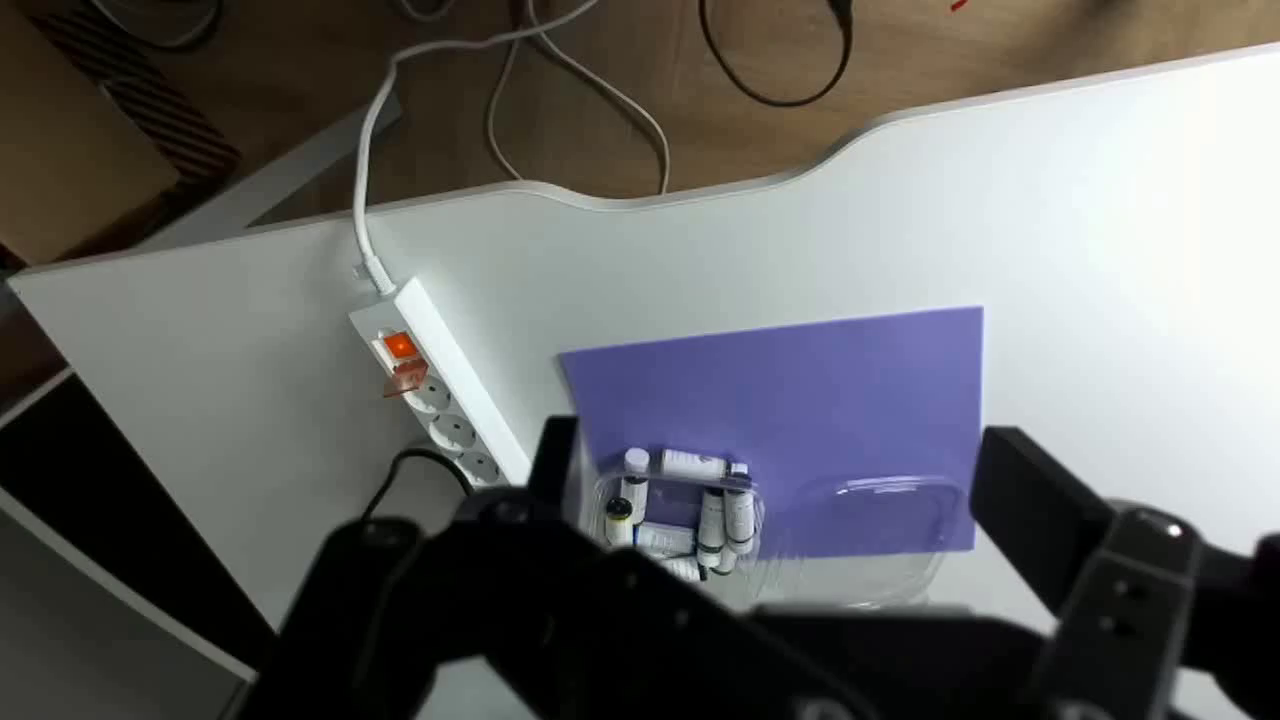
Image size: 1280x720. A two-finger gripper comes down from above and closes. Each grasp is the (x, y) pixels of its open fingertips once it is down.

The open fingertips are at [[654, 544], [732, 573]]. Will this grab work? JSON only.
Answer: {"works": false, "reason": "slips"}

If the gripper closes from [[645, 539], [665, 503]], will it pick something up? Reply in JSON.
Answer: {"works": true}

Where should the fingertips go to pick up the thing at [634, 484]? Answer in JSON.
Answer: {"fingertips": [[690, 504], [771, 512]]}

